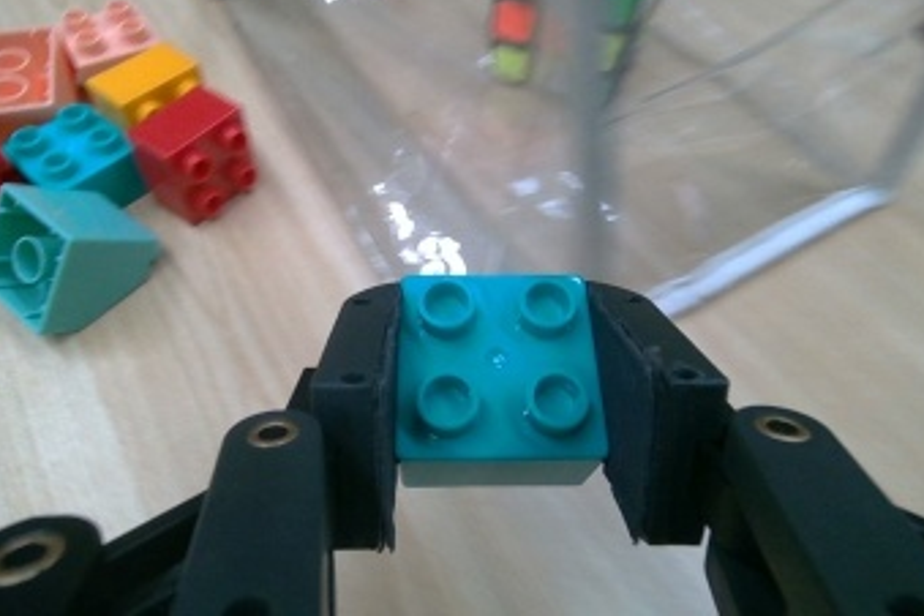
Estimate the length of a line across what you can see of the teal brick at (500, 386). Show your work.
Actual size ≈ 3.4 cm
Endpoints: (498, 277), (502, 484)
Apparent size = √((502 − 498)² + (484 − 277)²) = 207 px
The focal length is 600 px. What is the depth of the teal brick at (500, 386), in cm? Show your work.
Depth = focal length × actual size ÷ apparent size = 600 × 3.4 ÷ 207 = 9.9 cm
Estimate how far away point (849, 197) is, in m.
0.229
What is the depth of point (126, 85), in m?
0.193
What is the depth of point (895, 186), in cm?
23.0
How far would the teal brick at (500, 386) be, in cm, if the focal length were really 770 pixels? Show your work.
Depth = focal length × actual size ÷ apparent size = 770 × 3.4 ÷ 207 = 12.6 cm
